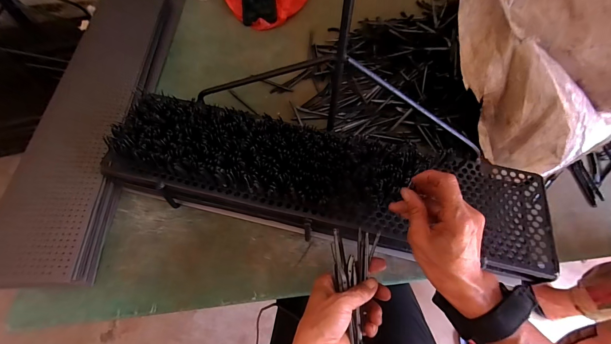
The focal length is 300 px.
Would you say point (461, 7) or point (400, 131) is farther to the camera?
point (400, 131)

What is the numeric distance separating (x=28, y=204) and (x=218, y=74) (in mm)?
387

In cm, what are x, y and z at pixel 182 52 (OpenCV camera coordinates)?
(-26.5, -25.8, 64.3)

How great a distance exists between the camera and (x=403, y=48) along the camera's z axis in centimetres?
62.6

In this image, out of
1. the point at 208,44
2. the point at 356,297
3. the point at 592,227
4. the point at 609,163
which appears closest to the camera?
the point at 356,297

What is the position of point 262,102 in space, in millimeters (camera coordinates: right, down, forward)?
(-84, -138, 586)

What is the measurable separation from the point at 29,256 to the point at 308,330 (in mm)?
396

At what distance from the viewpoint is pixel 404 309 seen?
458 mm

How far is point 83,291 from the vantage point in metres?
0.406

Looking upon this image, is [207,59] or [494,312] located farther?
[207,59]

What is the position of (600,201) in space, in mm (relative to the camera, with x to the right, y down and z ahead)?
(485, 48, 488)

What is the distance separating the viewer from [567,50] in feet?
1.330

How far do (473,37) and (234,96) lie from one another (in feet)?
1.370

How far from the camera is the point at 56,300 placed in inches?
15.87

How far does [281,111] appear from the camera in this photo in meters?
0.577

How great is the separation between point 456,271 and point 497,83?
29.6 centimetres

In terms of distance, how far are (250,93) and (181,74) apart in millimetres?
152

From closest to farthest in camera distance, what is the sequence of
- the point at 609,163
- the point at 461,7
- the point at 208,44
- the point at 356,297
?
1. the point at 356,297
2. the point at 461,7
3. the point at 609,163
4. the point at 208,44

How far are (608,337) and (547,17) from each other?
579 mm

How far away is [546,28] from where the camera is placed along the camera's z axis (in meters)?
0.406

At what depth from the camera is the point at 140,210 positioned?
47.0 centimetres

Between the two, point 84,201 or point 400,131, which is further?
point 400,131

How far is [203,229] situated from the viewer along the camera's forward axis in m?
0.464
